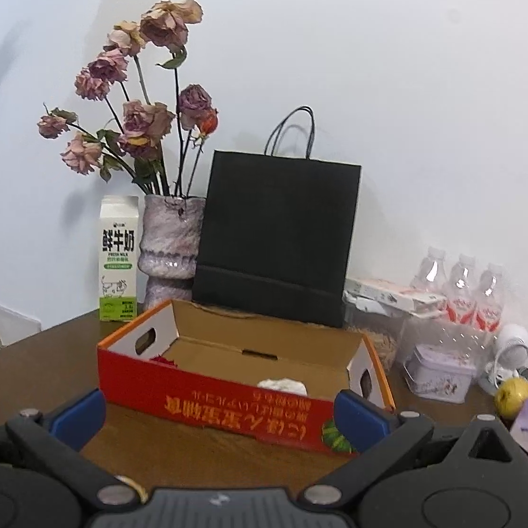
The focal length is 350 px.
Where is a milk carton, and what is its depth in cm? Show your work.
Location: (119, 261)
Opposite edges: (118, 321), (120, 196)
Size in pixels = √((120 - 118)² + (321 - 196)²) = 125 px
True size ≈ 23.9 cm
Depth = focal length · true size / size in pixels = 350 · 23.9 / 125 = 66.9 cm
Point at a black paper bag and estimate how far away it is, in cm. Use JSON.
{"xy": [277, 242], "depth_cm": 55.3}
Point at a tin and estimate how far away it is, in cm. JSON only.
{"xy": [440, 374], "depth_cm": 46.7}
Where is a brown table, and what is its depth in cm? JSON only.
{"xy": [31, 374], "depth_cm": 43.4}
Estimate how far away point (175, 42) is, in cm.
37.2
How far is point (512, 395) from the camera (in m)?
0.39
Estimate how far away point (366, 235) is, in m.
0.60
